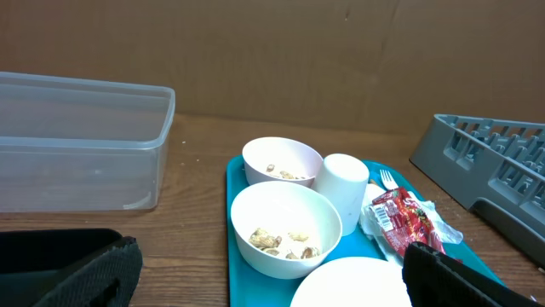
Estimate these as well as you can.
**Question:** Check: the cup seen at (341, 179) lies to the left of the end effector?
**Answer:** no

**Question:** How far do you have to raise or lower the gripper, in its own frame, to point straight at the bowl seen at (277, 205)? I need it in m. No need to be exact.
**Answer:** 0.13 m down

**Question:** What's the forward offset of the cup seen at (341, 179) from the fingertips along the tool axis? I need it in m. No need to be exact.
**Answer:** 0.20 m

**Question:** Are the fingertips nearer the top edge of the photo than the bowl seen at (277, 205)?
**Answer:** no

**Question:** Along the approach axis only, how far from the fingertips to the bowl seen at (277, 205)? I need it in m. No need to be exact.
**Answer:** 0.20 m

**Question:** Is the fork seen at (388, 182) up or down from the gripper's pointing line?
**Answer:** down

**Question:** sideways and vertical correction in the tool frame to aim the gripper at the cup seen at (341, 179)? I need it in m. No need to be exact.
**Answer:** 0.08 m right; 0.09 m down

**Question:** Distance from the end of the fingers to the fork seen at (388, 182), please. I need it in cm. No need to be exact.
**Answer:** 42 cm

